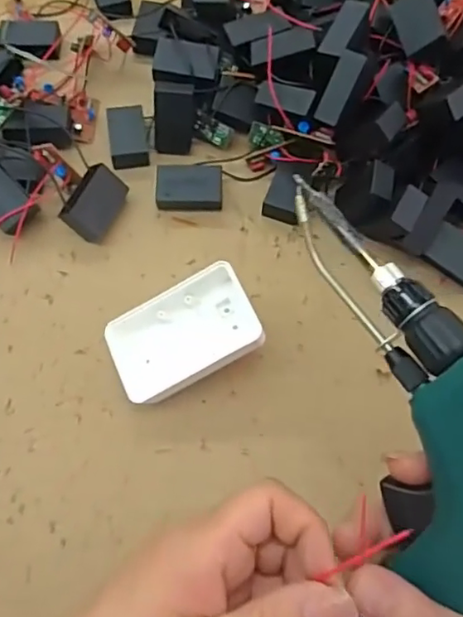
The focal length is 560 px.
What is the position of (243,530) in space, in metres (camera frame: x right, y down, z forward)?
(0.005, 0.080, 0.209)

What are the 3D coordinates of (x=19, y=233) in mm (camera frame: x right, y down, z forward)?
(-149, -53, 391)

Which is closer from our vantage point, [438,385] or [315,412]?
[438,385]

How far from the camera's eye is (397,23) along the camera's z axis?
1.311ft

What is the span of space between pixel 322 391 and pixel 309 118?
18.6 centimetres

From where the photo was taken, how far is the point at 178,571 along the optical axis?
0.659 feet

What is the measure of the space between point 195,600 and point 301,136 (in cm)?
30.5

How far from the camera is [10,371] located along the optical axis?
0.361 meters

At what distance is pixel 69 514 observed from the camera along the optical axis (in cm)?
32.9

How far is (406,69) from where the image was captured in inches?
15.90

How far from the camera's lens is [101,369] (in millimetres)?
364

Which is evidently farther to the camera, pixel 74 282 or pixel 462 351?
pixel 74 282

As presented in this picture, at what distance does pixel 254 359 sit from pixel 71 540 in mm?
150

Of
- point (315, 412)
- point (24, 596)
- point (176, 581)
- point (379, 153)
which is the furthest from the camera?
point (379, 153)

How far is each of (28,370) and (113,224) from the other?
0.119 m

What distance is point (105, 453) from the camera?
13.48 inches

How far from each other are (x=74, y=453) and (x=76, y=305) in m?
0.098

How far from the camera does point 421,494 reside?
224mm

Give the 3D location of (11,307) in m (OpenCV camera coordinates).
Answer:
(-0.148, -0.001, 0.378)

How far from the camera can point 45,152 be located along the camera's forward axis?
0.380 m

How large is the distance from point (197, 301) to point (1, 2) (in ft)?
1.187

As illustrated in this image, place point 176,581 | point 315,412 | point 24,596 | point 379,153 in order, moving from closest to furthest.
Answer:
point 176,581, point 24,596, point 315,412, point 379,153
